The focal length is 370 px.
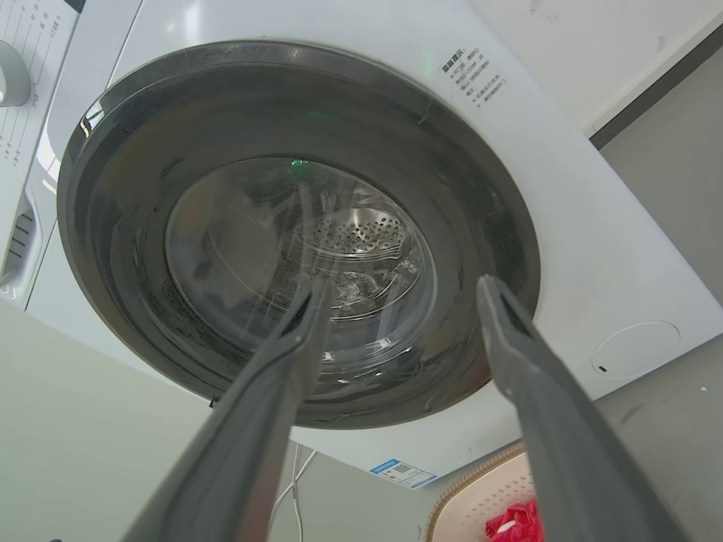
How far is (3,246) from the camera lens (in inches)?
18.17

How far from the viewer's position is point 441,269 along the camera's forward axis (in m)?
0.39

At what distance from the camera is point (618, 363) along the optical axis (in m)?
0.49

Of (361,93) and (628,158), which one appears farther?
(628,158)

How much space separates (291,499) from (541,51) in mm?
1442

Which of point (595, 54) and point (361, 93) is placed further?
point (595, 54)

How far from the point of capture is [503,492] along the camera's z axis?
505 millimetres

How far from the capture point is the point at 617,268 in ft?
1.27

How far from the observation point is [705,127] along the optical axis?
0.65 meters

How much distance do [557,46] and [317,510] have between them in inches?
53.19

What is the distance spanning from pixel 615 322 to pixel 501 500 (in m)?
0.30

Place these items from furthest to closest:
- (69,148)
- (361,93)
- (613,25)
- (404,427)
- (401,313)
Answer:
(613,25)
(404,427)
(401,313)
(69,148)
(361,93)

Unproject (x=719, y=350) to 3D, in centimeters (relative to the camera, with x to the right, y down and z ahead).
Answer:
(49.1, 11.0, 45.1)

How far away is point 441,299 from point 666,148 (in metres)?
0.69

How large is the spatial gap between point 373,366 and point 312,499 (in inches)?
33.46

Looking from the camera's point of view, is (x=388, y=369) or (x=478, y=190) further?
(x=388, y=369)

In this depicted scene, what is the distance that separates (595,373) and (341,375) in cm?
36.4

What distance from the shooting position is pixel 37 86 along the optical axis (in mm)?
348

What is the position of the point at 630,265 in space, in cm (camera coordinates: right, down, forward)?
(30.2, -0.7, 38.6)

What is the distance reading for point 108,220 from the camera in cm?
38.1

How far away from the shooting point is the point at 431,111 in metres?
0.26

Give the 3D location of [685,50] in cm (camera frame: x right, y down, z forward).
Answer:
(72.0, -49.3, 72.5)

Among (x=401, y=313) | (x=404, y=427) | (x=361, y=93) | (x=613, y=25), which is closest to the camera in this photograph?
(x=361, y=93)
